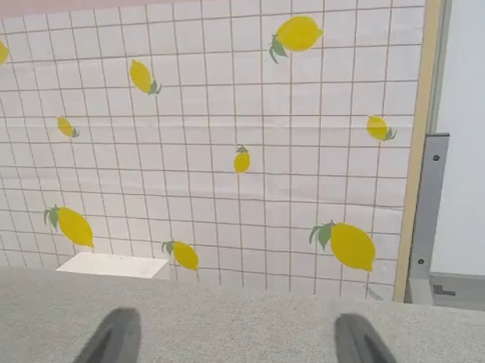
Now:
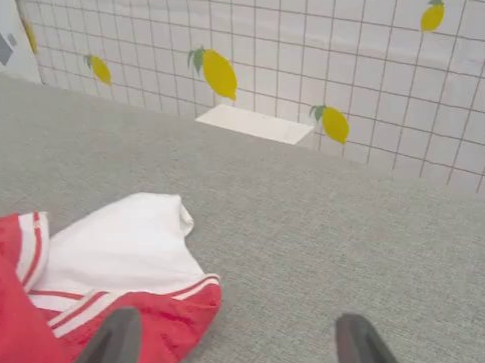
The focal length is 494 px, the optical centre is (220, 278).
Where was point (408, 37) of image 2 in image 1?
[227, 178]
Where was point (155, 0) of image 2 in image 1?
[7, 171]
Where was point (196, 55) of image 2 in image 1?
[51, 213]
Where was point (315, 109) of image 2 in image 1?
[165, 245]
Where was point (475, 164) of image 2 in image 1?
[306, 270]
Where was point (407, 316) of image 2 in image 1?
out of view
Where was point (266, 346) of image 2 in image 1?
out of view
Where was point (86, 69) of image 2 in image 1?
out of view
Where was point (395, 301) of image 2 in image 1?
out of view
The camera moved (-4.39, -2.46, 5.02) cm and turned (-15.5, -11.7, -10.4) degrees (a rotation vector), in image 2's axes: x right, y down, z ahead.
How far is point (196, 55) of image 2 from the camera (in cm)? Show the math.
Same point in image 1: (51, 213)
Lens distortion: small
Corrected for the turn = (51, 213) rotated by (15.5, 11.7, 10.4) degrees = (176, 53)
Disparity in x = 176 - 196 = -20 px
Pixels from centre = 176 - 220 = -44 px
Depth = (focal length * move right - pixels from centre * move ahead) / disparity = (494 * (-4.39) - (-44) * 5.02) / (-20) = (-2168.66 - (-220.88)) / (-20) = -1947.78 / (-20) = 97.4 cm
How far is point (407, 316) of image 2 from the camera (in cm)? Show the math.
Same point in image 1: out of view, so can't triangulate
Estimated depth: about 25.6 cm
